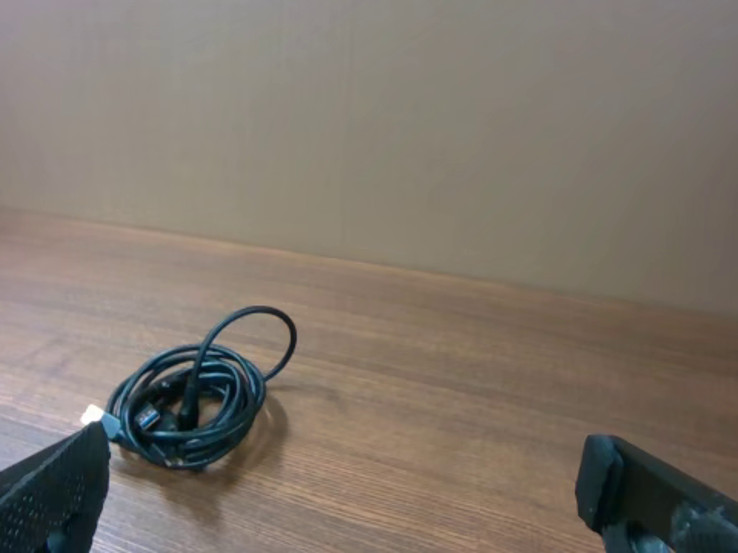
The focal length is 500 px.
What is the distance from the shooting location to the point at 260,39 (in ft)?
1.922

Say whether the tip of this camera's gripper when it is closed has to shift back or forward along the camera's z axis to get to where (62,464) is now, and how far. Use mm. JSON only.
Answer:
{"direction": "back", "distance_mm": 17}

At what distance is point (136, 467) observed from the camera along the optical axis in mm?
328

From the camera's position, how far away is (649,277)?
57.3 cm

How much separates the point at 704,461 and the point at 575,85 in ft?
1.204

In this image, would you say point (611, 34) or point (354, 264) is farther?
point (354, 264)

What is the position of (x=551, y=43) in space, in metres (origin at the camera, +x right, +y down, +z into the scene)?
(0.185, -0.237, 0.511)

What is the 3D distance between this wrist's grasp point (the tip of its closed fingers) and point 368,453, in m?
0.272

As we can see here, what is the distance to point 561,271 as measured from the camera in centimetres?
59.8

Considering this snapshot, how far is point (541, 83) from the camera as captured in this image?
0.527 meters

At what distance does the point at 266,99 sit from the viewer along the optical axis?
61.2 centimetres

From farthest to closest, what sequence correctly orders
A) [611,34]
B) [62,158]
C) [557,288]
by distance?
[62,158] > [557,288] > [611,34]

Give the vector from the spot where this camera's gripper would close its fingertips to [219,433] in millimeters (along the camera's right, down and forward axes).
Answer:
(-93, 67, 224)

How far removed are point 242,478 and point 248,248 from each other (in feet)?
1.348

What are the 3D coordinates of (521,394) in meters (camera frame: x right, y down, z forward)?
(0.128, 0.099, 0.422)

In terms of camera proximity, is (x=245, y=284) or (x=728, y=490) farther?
(x=245, y=284)

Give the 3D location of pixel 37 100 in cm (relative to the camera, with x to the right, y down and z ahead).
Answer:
(-48.3, -25.7, 70.3)

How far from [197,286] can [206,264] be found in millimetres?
61

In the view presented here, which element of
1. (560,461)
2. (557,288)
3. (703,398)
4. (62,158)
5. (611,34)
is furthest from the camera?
(62,158)

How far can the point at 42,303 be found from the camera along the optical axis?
523 millimetres

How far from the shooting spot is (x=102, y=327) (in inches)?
19.06

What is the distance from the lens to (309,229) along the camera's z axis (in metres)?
0.668

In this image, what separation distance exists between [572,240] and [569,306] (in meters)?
0.077

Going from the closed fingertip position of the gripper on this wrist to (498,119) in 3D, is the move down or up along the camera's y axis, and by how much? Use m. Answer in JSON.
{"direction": "up", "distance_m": 0.208}

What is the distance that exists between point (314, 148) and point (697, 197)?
1.407ft

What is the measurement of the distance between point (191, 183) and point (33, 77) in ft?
0.915

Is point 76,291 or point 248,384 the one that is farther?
point 76,291
